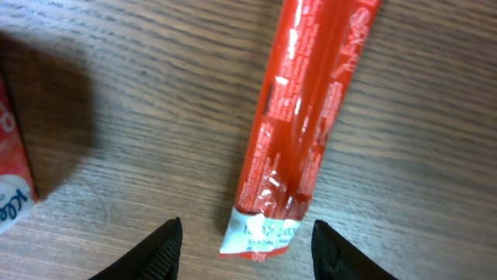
**Question:** If we only count the gripper's forward direction, how far is the orange-red snack packet at 324,26 from the fingertips?
**Answer:** 0.3 inches

**Question:** Is the gripper more to the left than the orange-red snack packet at 324,26 is?
1. No
2. Yes
**Answer:** 2

**Question:** Up or down, and how much, to bring the fingers in line with the orange-red snack packet at 324,26 in the wrist camera picture?
1. down: 2.8 inches
2. up: 2.8 inches
**Answer:** 2

